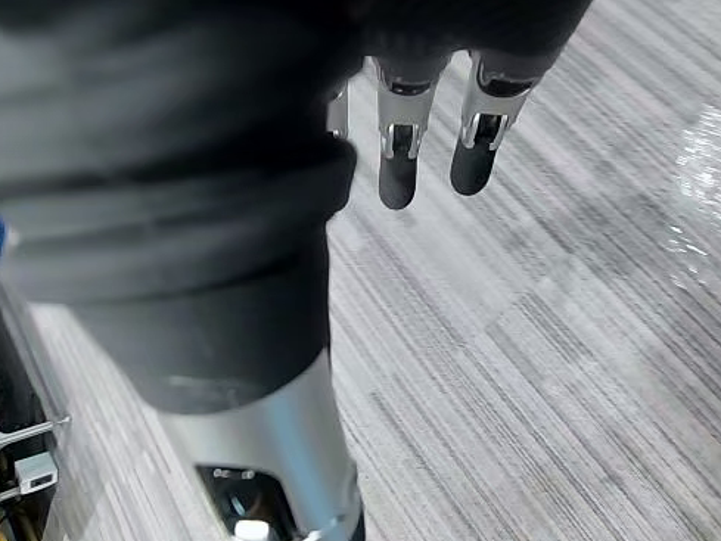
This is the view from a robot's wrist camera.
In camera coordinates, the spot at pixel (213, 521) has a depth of 124.1 centimeters.
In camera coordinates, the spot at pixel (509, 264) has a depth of 62.6 centimeters.
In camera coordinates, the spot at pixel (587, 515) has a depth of 57.5 centimeters.
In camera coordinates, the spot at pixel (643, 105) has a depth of 54.4 centimeters.
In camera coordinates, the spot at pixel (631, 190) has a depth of 55.1 centimeters.
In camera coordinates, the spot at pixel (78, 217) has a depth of 5.8 centimeters.
